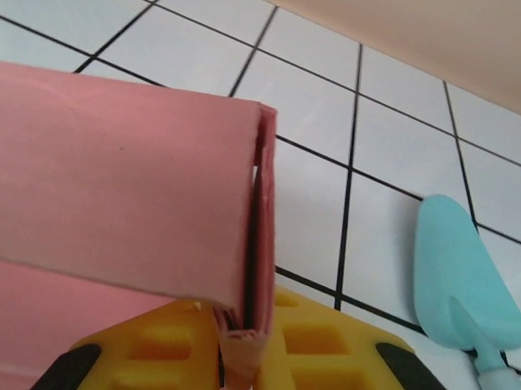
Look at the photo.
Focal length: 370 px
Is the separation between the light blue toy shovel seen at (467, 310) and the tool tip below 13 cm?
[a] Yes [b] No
[b]
